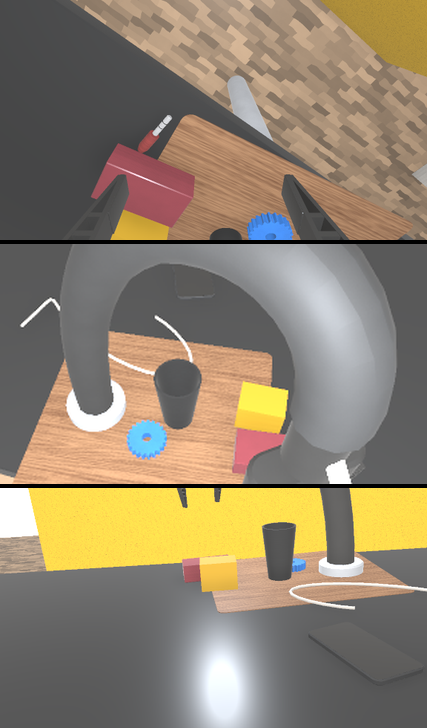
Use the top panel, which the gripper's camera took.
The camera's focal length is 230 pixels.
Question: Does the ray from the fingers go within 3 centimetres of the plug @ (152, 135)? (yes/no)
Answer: No.

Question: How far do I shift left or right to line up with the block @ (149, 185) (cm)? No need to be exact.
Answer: 6 centimetres left, more or less.

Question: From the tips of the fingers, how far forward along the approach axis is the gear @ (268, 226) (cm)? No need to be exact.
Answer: 12 centimetres forward.

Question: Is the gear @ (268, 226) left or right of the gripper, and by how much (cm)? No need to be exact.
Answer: About 9 centimetres right.

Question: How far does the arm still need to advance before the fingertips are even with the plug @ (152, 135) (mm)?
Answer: Around 123 millimetres forward.

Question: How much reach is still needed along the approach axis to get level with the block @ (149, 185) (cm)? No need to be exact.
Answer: 10 centimetres or so.

